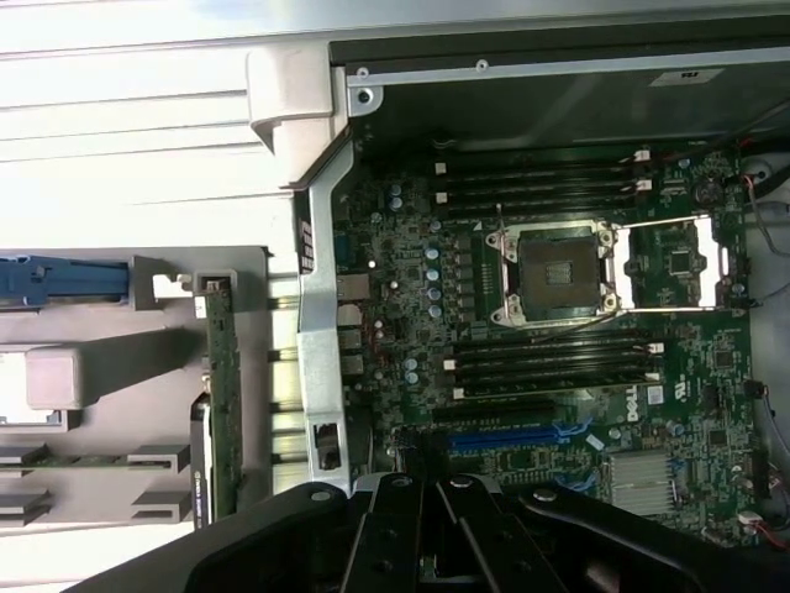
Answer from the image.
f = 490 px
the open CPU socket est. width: 69 millimeters
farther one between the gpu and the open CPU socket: The open CPU socket
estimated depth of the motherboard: 350 millimeters
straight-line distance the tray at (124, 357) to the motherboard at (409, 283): 186 millimeters
